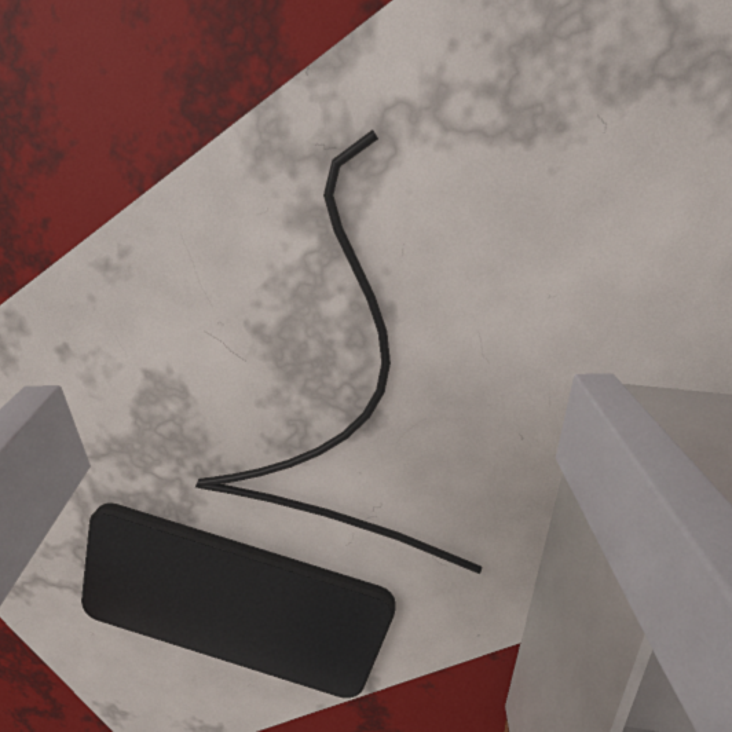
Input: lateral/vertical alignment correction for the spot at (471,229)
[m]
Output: Right: 0.052 m and up: 0.015 m.
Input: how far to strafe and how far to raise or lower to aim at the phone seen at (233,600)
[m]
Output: Left: 0.052 m and down: 0.168 m.
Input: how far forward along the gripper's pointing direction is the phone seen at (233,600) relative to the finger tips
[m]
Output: Around 0.072 m.
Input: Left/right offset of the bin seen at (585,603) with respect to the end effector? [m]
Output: Right: 0.093 m.
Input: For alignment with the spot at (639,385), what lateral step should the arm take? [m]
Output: Right: 0.123 m.
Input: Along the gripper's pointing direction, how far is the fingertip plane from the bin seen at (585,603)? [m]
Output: Around 0.025 m.
